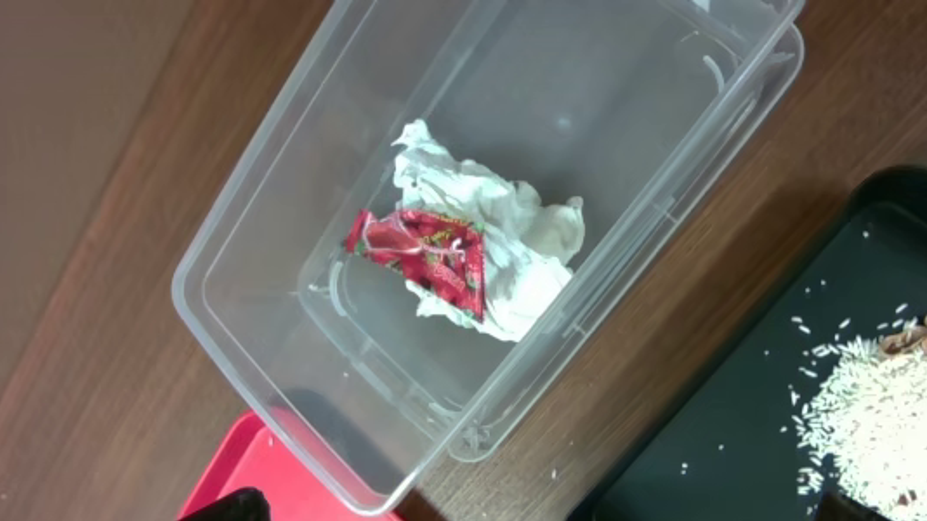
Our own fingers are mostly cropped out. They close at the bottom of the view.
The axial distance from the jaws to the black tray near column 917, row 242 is 8 inches.
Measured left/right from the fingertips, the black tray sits 8 inches to the right.
